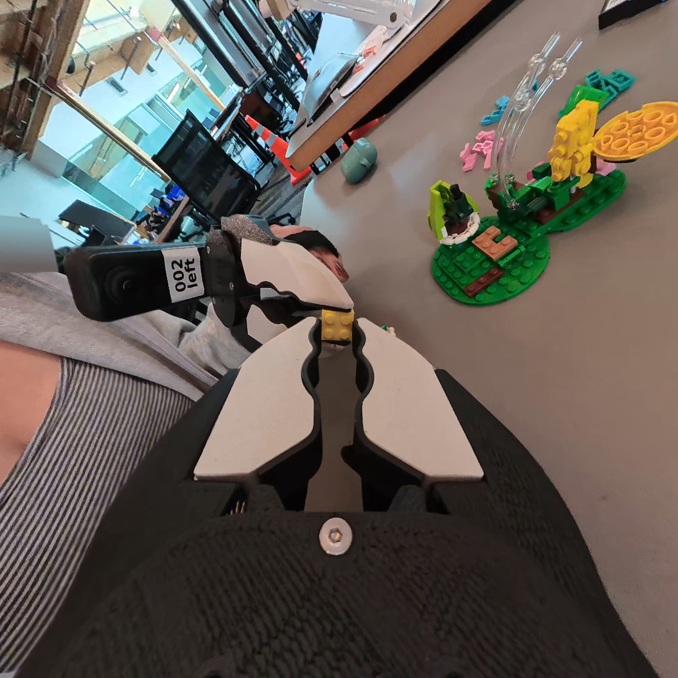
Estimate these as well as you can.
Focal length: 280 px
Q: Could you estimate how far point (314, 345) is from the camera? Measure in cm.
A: approx. 10.6 centimetres
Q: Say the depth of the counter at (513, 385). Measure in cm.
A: approx. 14.8 centimetres
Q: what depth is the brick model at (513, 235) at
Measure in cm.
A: approx. 17.9 centimetres
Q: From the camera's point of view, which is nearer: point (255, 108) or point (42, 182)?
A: point (255, 108)
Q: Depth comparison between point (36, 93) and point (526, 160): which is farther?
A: point (36, 93)
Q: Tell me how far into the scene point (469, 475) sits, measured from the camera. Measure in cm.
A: approx. 6.4 centimetres
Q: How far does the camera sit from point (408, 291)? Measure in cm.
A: approx. 22.9 centimetres
